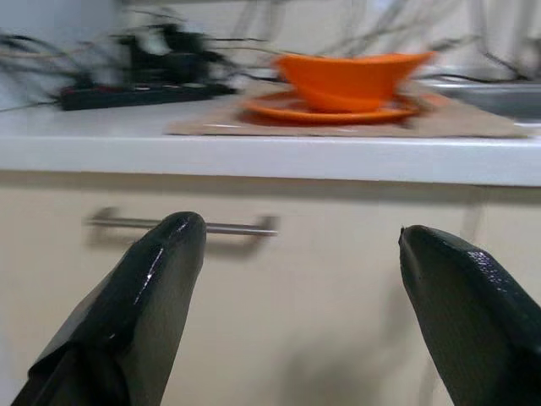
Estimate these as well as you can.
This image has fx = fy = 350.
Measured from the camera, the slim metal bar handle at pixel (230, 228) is 345 mm away.
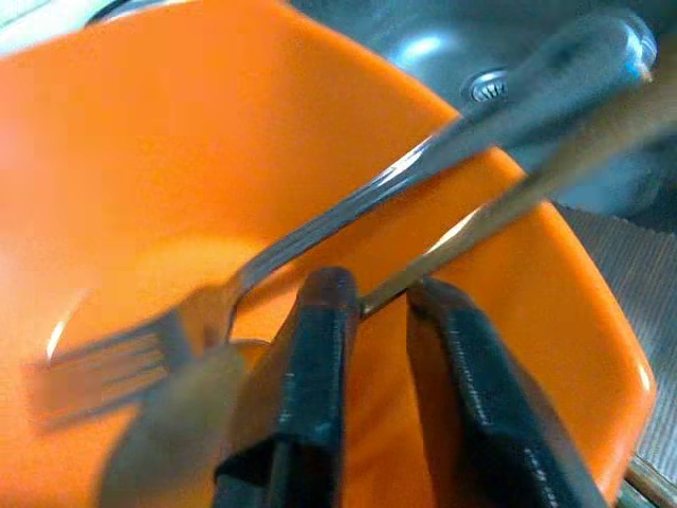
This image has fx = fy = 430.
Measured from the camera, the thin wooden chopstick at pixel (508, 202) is 100 mm away.
